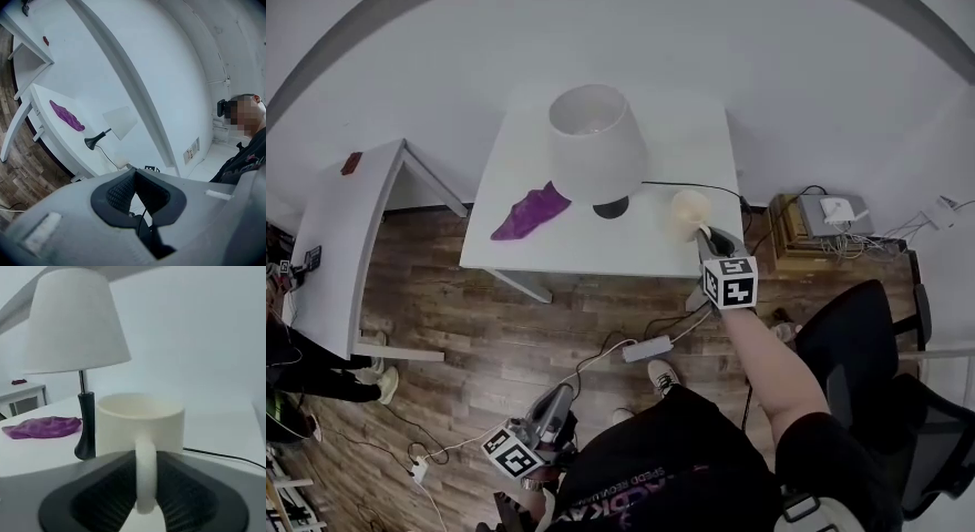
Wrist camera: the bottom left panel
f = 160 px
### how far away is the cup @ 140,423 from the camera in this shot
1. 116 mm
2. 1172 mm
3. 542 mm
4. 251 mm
1. 116 mm

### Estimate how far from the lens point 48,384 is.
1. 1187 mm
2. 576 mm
1. 1187 mm

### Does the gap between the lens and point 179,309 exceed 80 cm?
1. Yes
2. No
2. No

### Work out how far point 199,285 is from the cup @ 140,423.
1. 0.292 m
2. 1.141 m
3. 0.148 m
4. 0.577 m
4. 0.577 m

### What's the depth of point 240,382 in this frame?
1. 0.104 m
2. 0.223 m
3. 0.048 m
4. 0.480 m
4. 0.480 m

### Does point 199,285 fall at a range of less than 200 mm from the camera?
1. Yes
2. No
2. No

